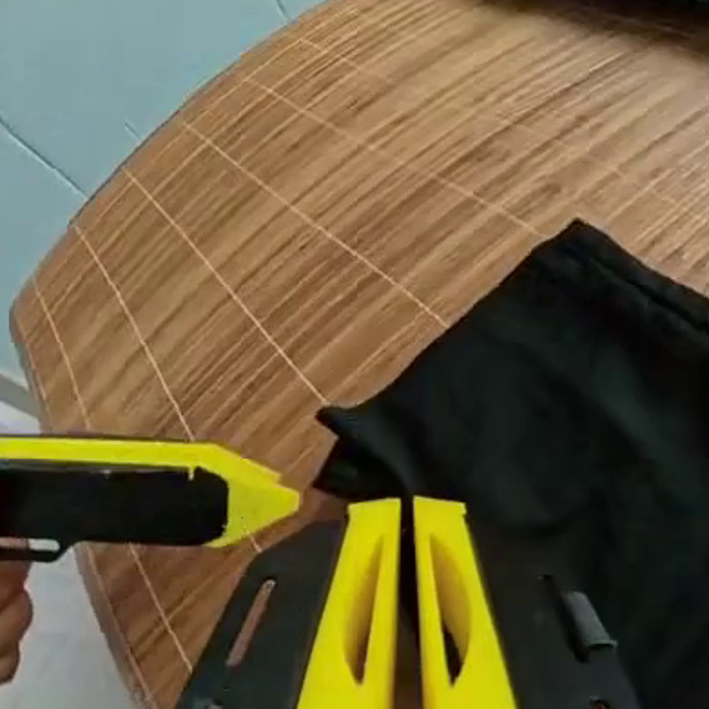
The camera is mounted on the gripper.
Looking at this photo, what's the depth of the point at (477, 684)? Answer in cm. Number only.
6.2

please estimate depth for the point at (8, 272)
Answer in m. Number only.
0.870

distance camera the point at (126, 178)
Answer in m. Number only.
0.468

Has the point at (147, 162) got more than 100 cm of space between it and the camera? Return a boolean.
False

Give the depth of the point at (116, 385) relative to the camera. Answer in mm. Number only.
326

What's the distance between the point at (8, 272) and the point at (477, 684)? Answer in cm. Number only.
107.5

